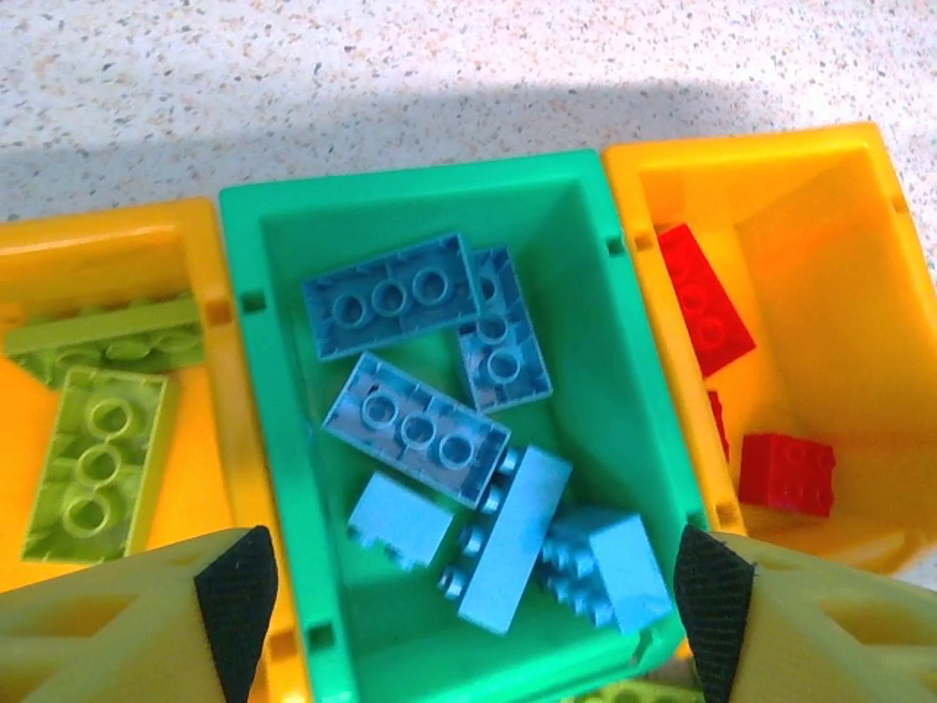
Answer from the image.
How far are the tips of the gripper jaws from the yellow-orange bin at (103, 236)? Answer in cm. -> 13.3
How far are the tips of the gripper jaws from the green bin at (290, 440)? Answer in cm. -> 7.5
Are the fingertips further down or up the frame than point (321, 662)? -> up
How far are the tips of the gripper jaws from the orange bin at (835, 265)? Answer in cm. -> 22.1
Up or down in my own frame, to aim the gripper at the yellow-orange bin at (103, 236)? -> up
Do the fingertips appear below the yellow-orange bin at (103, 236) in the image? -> yes
